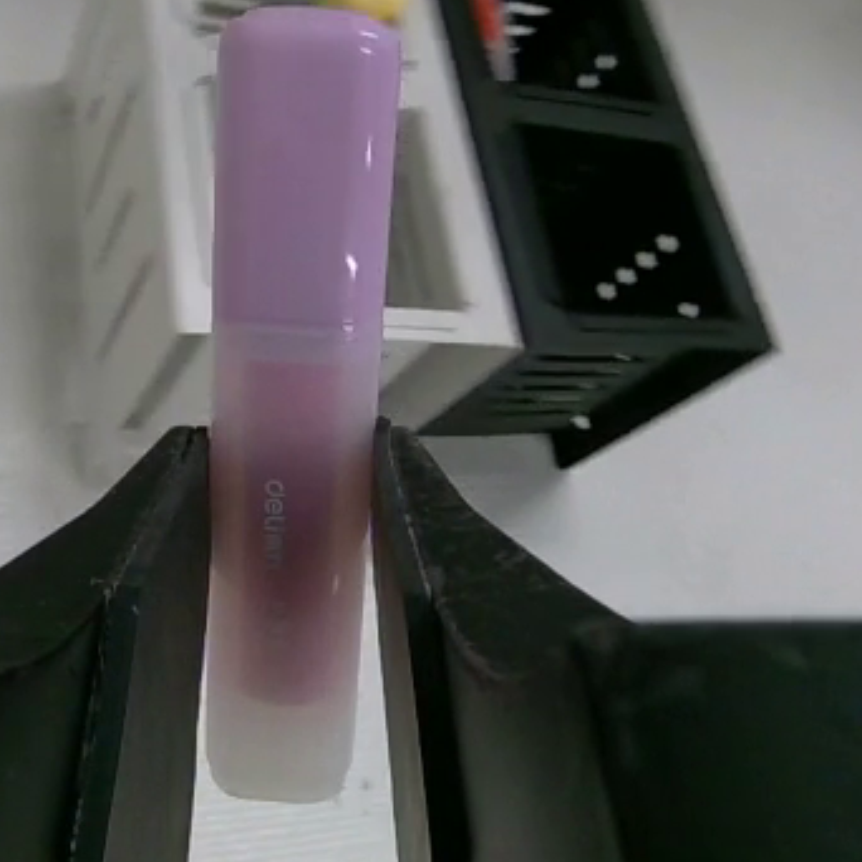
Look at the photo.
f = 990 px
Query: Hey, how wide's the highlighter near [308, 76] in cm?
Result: 2.2 cm
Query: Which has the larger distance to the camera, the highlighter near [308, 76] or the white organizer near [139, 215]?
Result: The white organizer
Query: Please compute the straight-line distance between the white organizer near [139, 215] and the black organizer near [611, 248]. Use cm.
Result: 20.2 cm
